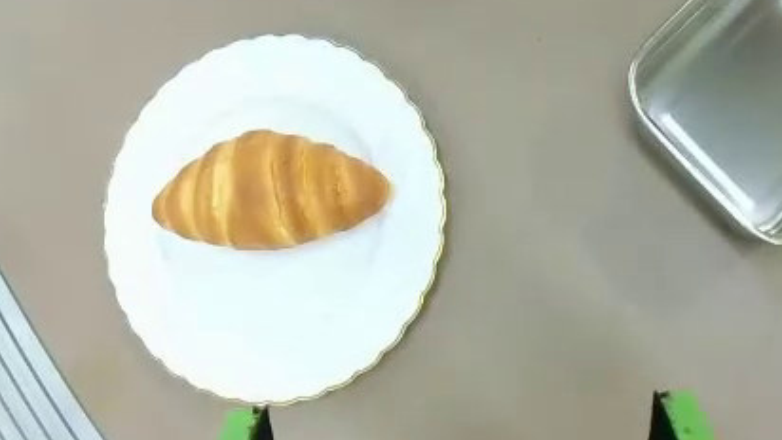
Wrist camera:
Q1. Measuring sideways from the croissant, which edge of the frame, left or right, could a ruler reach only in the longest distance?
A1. right

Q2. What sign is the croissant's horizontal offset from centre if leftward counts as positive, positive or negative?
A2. positive

